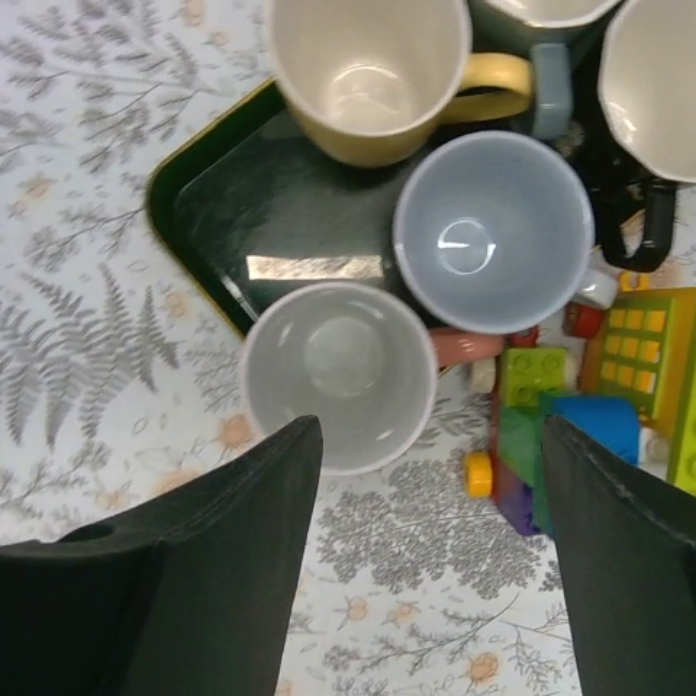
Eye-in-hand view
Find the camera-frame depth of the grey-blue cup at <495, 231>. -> I'd estimate 12.1 inches.
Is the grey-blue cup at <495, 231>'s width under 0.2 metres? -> Yes.
